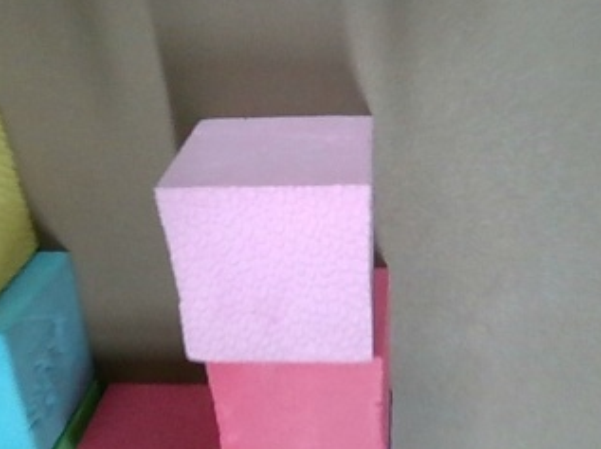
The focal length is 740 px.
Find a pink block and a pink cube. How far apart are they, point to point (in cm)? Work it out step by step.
Pink block: at (262, 199), depth ≈ 19.7 cm
Pink cube: at (300, 425), depth ≈ 25.0 cm
Offset across the image ≈ 6.8 cm
Depth offset = 25.0 - 19.7 = 5.3 cm
Straight-line distance = √(offset across the image² + depth offset²) = √(6.8² + 5.3²) = 8.6 cm
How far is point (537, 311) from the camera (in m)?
0.29
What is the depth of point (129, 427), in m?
0.30
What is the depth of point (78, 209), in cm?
27.7
